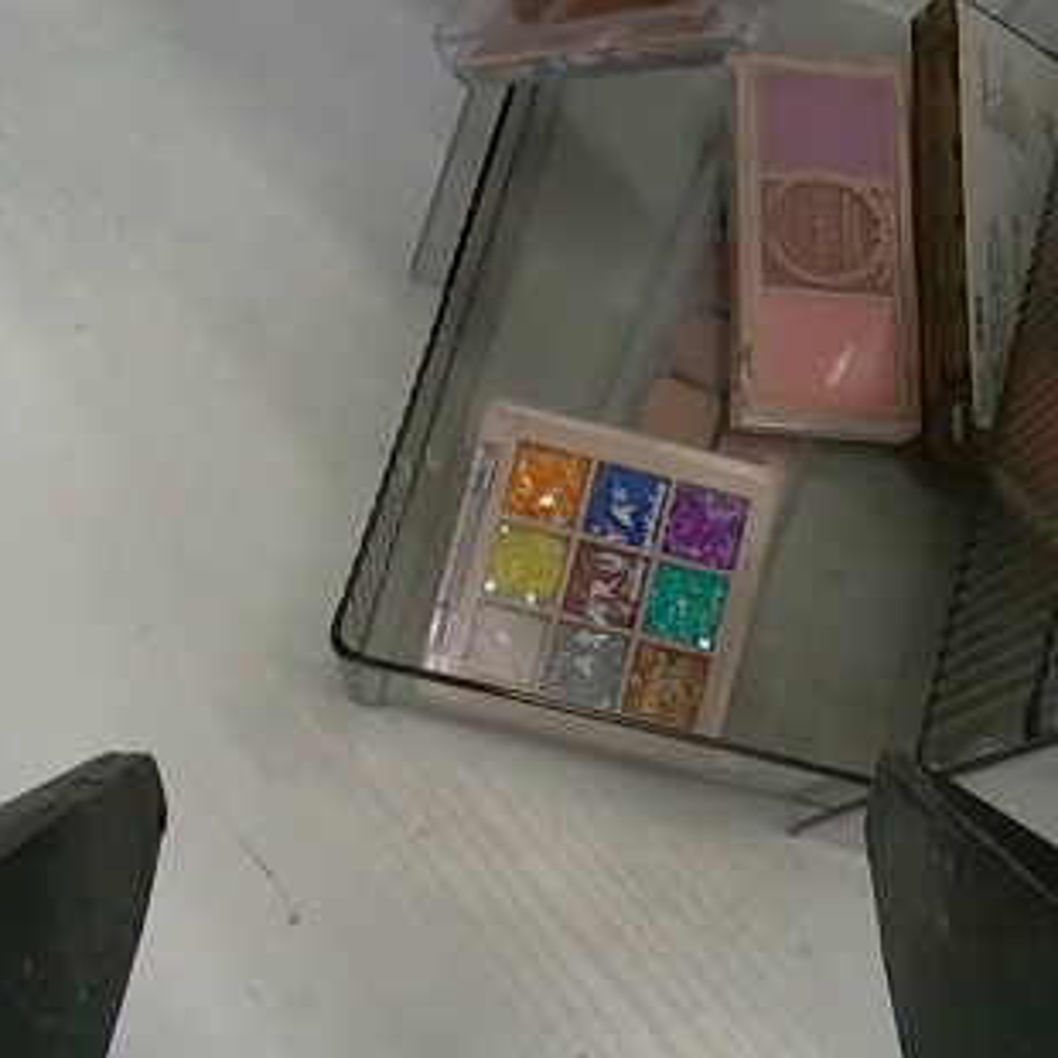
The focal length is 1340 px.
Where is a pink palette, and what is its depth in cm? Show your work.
Position in the image: (820, 127)
Endpoints: (734, 246), (911, 248)
Size in the image = sqrt((911 - 734)^2 + (248 - 246)^2) = 177 px
Physical size ≈ 4.5 cm
Distance = focal length * physical size / size in the image = 1340 * 4.5 / 177 = 34.1 cm
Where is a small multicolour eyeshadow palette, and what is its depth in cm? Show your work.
Position in the image: (609, 547)
Endpoints: (460, 535), (748, 607)
Size in the image = sqrt((748 - 460)^2 + (607 - 535)^2) = 297 px
Physical size ≈ 6.8 cm
Distance = focal length * physical size / size in the image = 1340 * 6.8 / 297 = 30.7 cm
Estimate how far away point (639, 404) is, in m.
0.339
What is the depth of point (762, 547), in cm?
31.0
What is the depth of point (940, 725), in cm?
26.4
